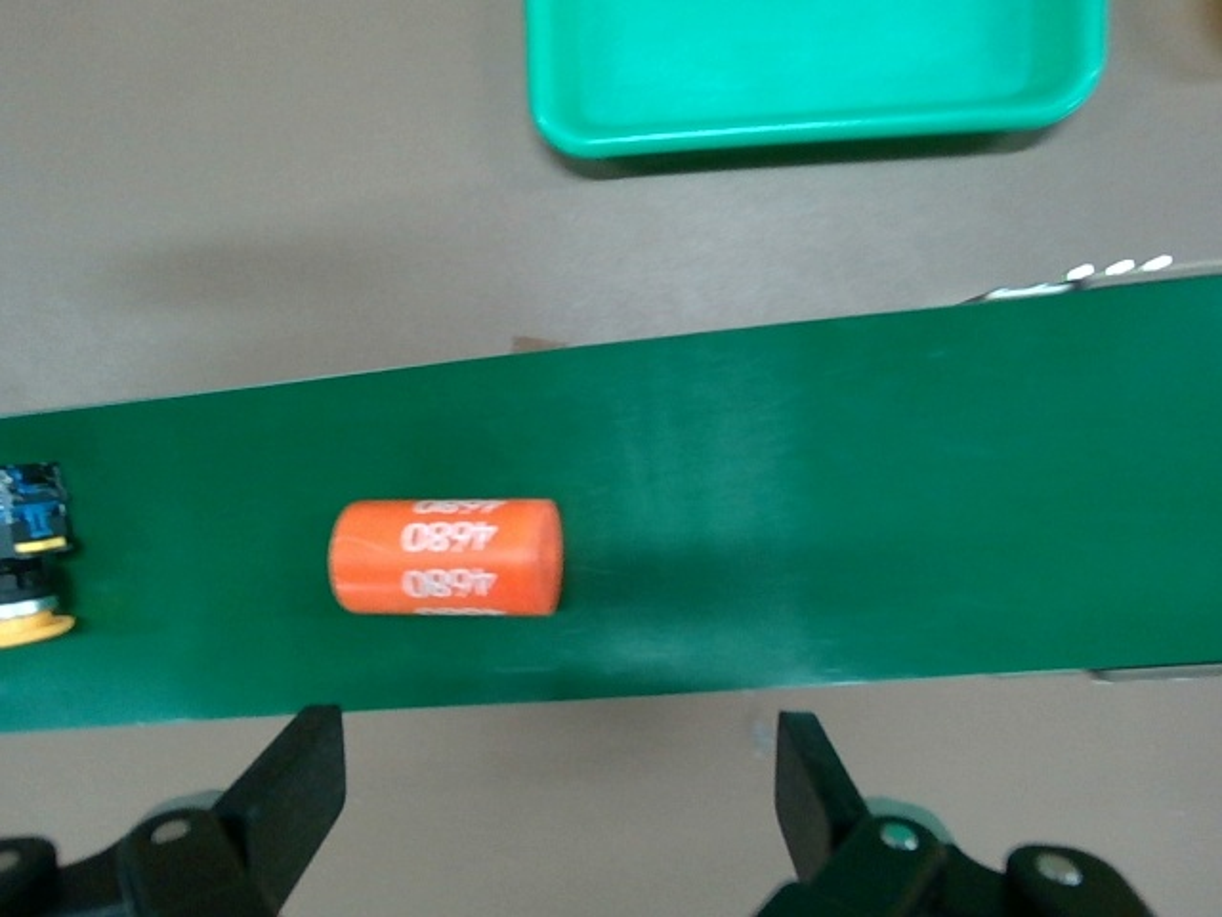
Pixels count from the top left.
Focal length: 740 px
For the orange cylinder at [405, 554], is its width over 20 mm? yes
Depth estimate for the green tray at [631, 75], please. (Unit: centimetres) It's about 35.9 cm away.
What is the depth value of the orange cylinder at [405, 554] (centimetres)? 28.3 cm.
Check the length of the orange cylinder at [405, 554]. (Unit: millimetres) It's about 92 mm long.
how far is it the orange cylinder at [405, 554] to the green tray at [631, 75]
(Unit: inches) 9.9 in
